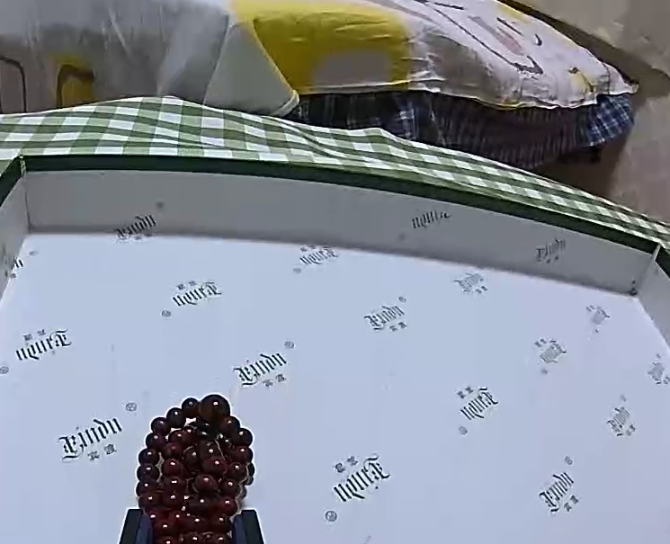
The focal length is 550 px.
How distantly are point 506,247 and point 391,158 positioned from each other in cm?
16.9

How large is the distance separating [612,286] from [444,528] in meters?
0.207

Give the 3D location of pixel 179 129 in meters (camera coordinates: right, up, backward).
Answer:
(-0.094, 0.094, -0.339)

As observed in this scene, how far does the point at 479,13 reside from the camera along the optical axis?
3.566ft

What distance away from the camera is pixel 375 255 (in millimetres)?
248

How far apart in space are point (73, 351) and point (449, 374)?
0.430 feet

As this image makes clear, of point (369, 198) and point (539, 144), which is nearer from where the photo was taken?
point (369, 198)

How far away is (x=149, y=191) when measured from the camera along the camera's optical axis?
21.6 cm

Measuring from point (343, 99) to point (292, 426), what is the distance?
16.21 inches

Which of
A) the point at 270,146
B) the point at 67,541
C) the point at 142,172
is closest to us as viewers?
the point at 67,541

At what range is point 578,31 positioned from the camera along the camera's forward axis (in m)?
1.416

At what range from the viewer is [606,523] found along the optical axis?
161mm

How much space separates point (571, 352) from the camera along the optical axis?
23.2 cm

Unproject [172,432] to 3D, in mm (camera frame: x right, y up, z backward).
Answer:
(-40, -40, -128)

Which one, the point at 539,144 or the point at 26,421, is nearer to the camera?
the point at 26,421

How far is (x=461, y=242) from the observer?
0.851 feet

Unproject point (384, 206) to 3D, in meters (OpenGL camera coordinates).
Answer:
(0.022, 0.029, -0.243)

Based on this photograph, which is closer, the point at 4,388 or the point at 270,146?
the point at 4,388

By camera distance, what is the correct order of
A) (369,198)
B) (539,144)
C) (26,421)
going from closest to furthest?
1. (26,421)
2. (369,198)
3. (539,144)

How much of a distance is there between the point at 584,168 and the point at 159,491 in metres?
1.775

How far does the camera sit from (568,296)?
270 millimetres

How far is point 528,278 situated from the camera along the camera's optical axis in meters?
0.271

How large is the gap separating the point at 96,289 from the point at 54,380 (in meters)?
0.046
